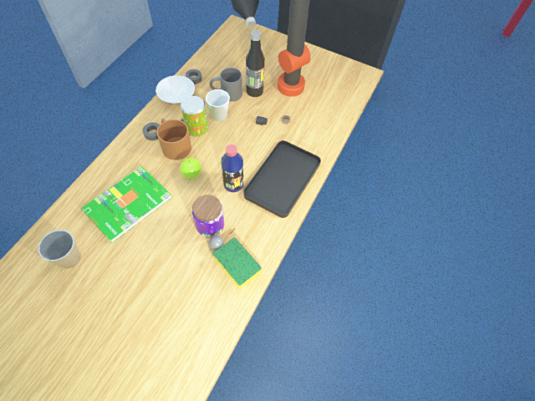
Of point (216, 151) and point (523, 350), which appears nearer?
point (216, 151)

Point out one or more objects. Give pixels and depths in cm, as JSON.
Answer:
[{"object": "bowl", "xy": [175, 88], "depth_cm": 137.2}, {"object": "bottle", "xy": [255, 66], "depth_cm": 125.8}]

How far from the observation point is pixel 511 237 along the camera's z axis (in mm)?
1983

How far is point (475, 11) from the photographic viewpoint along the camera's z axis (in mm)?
2921

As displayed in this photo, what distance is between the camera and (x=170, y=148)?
1.176m

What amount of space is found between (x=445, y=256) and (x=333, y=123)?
101.0cm

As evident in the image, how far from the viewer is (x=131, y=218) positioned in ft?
3.613

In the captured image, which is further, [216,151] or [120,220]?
[216,151]

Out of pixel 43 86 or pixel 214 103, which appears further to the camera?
pixel 43 86

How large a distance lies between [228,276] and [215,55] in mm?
850

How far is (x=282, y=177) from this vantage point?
3.953 feet

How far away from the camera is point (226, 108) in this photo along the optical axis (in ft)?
4.159

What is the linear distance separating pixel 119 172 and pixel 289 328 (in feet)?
3.205

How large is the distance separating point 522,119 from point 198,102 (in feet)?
6.901

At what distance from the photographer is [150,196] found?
1138 millimetres

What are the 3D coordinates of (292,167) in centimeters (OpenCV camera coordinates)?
(7.5, -10.1, 122.5)

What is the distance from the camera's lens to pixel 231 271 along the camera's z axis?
1015mm

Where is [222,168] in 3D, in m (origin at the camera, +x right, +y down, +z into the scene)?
(-0.122, -0.088, 1.093)
